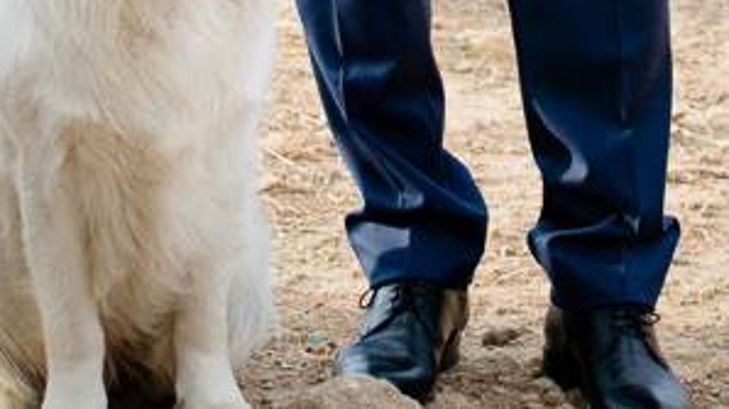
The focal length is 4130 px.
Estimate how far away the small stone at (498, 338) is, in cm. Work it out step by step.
Edges: (481, 335), (521, 335)
Actual size ≈ 6.9 cm
Size in pixels = 521 − 481 = 40 px
Distance from the camera = focal length × actual size / size in pixels = 4130 × 6.9 / 40 = 712.4 cm
